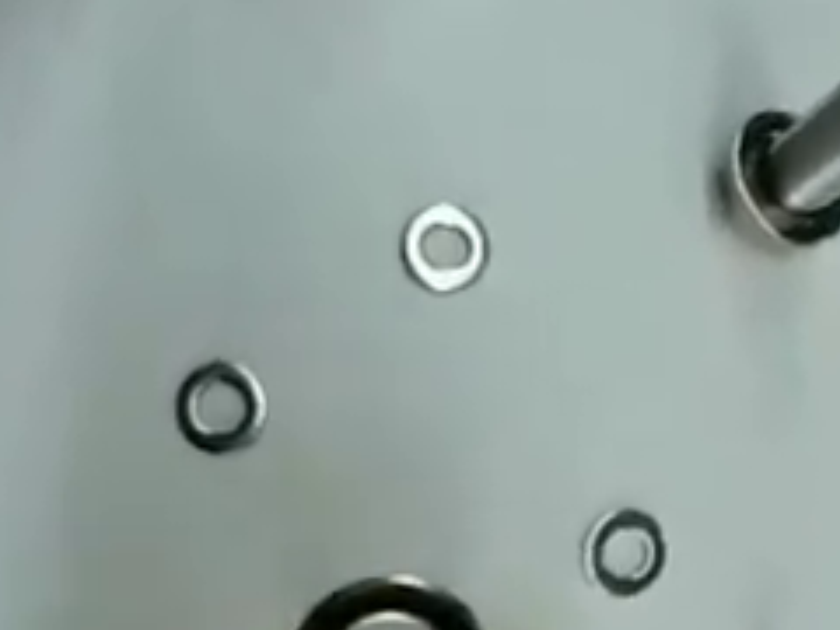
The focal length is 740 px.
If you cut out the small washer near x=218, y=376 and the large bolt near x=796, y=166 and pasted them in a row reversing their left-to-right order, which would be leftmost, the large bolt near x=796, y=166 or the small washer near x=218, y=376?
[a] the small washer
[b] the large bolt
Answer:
[b] the large bolt
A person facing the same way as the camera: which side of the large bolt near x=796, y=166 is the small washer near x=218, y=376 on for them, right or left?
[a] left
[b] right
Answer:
[a] left
